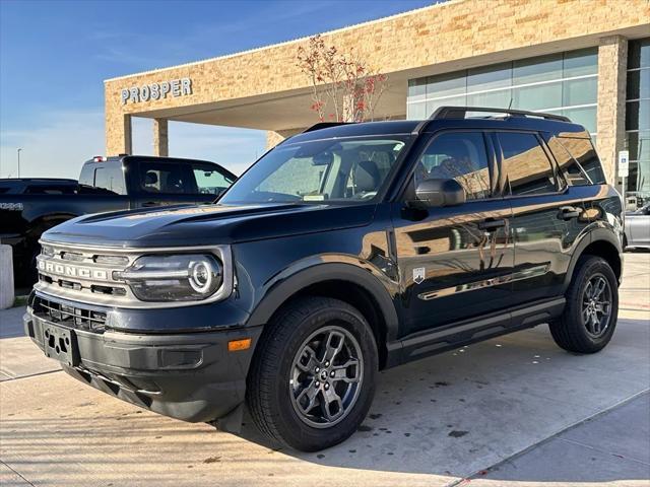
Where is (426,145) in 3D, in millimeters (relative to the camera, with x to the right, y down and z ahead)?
(671, -651, 4180)

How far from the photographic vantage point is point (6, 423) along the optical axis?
402cm

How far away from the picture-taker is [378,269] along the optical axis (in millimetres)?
3711

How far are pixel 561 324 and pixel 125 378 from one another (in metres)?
3.72

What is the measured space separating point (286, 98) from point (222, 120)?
899 cm

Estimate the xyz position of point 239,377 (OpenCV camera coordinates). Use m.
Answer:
(-0.43, 0.67, 3.13)

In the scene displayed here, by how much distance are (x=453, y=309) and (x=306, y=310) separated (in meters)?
1.24

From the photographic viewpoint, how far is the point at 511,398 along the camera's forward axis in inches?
173

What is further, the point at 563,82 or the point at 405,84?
the point at 405,84

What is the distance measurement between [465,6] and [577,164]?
18194mm

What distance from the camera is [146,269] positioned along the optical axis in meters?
3.11

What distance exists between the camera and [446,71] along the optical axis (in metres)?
24.5

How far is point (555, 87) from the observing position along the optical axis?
21844 millimetres

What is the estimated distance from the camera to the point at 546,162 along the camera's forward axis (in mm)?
5180

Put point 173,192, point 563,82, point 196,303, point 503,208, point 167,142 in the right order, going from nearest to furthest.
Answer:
point 196,303, point 503,208, point 173,192, point 563,82, point 167,142

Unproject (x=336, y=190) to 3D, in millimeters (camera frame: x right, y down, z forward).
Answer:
(77, -352, 4156)

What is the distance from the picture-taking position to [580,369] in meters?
5.11

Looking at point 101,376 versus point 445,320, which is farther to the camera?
point 445,320

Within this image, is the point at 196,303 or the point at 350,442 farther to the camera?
the point at 350,442

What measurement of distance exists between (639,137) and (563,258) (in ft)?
58.3

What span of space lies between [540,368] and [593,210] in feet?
4.76

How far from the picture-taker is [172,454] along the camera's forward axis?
3543 mm

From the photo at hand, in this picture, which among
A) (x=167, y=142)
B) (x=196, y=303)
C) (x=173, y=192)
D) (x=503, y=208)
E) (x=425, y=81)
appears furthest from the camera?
(x=167, y=142)
